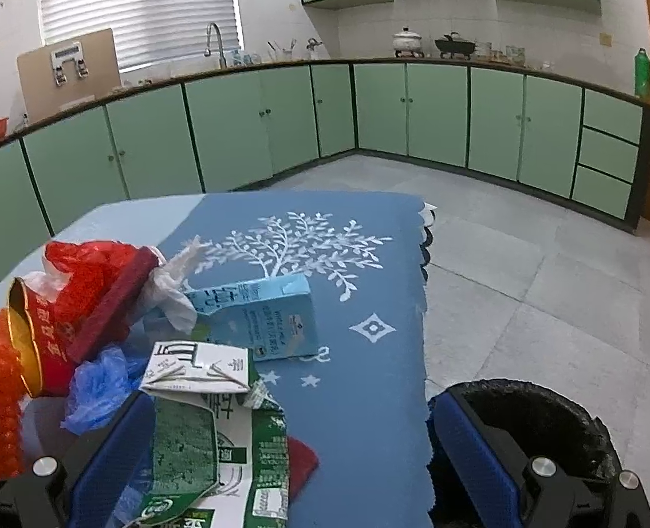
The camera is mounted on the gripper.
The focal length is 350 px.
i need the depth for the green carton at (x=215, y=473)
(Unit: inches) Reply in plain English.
5 inches from the camera.

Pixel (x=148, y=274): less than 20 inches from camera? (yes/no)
Yes.

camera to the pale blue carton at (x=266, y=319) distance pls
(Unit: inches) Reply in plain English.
About 9 inches.

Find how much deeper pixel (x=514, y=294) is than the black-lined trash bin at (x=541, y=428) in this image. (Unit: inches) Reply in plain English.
Around 27 inches, I think.

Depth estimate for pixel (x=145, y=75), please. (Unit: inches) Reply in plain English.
The depth is 61 inches.

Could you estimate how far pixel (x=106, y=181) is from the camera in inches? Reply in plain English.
About 57 inches.

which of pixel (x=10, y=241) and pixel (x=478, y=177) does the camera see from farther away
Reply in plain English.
I think pixel (x=478, y=177).

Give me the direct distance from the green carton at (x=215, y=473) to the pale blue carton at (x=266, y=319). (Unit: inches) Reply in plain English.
roughly 4 inches

